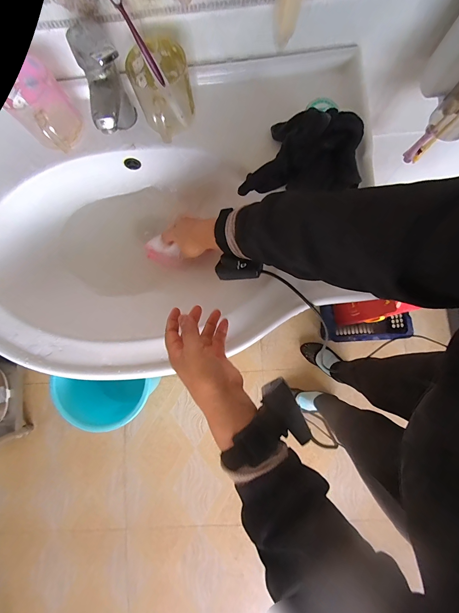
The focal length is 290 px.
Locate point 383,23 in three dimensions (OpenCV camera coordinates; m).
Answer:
(0.238, -0.438, 0.449)

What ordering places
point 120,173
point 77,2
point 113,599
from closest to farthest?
point 77,2
point 120,173
point 113,599

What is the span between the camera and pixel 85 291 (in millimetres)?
560

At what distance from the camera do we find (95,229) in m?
0.586

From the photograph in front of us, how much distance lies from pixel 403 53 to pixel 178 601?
5.981 ft

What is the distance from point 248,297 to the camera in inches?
19.11

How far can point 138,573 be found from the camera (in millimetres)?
1189

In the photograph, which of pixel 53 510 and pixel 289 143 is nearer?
pixel 289 143

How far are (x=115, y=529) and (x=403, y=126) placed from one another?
1.725 m

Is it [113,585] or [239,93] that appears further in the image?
[113,585]

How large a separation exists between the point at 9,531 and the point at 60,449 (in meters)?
0.371

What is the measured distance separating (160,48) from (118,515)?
1.557 m

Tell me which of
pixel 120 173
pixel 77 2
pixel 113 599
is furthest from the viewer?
pixel 113 599

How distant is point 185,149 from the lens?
0.484m

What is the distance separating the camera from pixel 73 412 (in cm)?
93.5

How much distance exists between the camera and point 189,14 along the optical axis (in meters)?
0.415

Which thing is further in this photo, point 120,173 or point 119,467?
point 119,467

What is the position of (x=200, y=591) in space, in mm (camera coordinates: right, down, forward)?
(-118, 1140, 1158)

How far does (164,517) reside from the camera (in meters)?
1.216

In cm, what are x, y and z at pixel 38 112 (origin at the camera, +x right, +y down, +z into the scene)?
(-27.2, -27.6, 41.2)

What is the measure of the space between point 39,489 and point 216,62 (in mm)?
1576

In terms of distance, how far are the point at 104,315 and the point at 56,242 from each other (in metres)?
0.172

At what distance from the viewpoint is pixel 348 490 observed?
3.802ft
